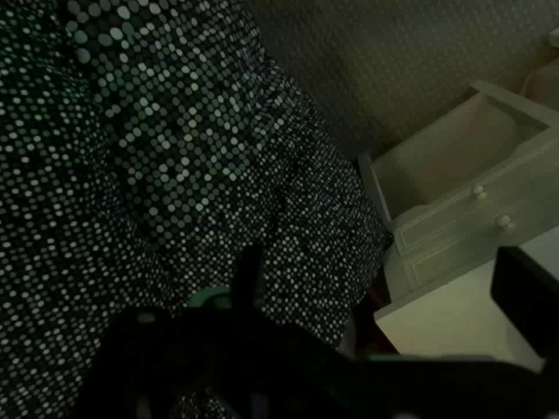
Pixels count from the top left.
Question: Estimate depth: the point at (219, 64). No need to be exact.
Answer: Roughly 49 cm.

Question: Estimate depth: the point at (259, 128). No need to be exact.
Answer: Roughly 52 cm.

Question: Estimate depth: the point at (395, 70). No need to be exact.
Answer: Roughly 102 cm.

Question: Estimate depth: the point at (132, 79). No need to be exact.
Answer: Roughly 44 cm.

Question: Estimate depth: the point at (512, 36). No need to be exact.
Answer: Roughly 96 cm.

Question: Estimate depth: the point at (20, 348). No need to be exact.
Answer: Roughly 35 cm.

